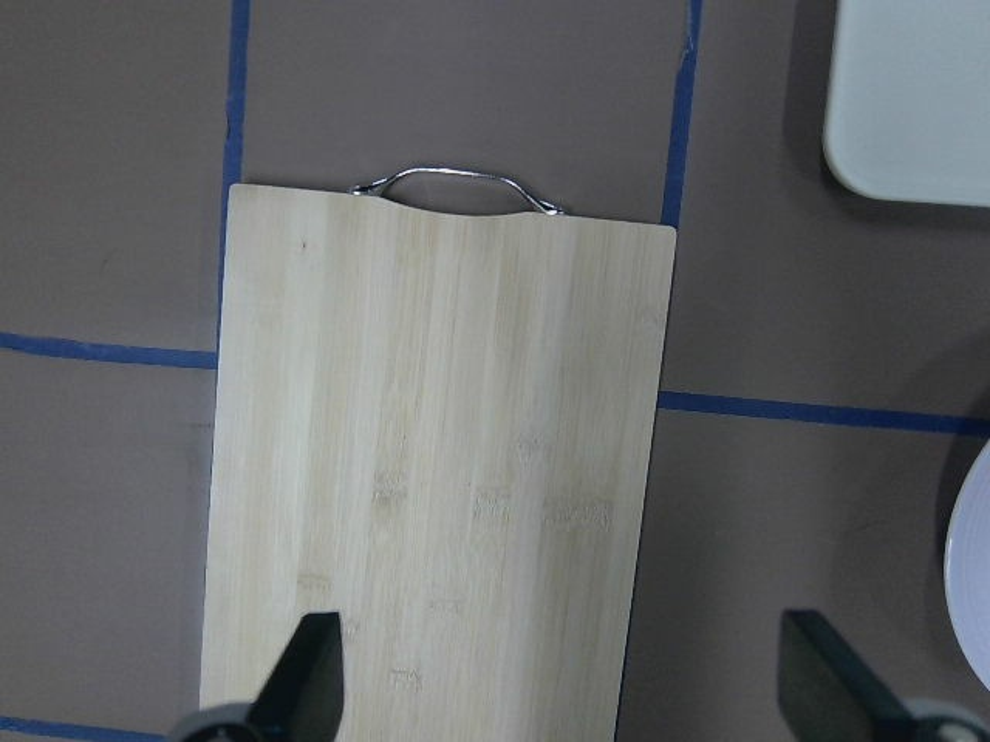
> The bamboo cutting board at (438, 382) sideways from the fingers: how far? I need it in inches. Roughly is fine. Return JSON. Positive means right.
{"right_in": -2}
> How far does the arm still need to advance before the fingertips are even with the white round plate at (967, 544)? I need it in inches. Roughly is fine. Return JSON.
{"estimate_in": 8}
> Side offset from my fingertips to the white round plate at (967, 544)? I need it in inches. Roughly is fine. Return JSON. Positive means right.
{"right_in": 9}
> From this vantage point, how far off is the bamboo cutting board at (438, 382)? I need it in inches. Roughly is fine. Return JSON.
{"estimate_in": 16}
